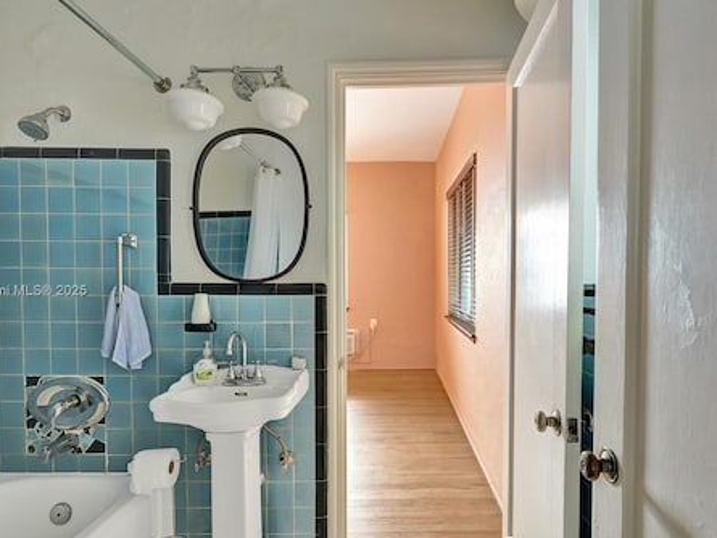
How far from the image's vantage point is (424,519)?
7.65ft

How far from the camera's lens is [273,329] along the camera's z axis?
6.52 feet

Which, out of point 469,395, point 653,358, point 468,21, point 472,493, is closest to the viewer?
point 653,358

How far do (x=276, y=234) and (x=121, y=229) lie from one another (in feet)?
2.12

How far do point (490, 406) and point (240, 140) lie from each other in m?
2.00

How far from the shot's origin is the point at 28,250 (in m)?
2.09

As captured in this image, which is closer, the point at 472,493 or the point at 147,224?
the point at 147,224

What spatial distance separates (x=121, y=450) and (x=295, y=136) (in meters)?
1.53

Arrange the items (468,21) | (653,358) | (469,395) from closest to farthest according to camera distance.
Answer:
1. (653,358)
2. (468,21)
3. (469,395)

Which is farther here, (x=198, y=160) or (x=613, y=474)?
(x=198, y=160)

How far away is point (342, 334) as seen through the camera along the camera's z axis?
6.58 ft

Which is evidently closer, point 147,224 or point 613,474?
point 613,474

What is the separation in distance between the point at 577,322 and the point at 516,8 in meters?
1.47

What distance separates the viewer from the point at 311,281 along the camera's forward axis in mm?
1980

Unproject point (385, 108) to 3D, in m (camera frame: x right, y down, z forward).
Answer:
(0.25, -1.35, 4.00)

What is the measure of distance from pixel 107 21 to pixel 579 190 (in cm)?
203

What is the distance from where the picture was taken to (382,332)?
5839 millimetres

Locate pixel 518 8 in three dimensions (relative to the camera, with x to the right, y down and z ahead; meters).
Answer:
(0.63, -1.02, 1.83)

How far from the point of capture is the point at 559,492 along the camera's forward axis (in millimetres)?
1068

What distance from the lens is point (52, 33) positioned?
2.09 metres

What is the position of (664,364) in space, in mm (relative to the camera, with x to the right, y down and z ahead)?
(421, 132, 600)

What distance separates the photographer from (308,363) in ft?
6.44

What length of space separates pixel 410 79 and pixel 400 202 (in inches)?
155
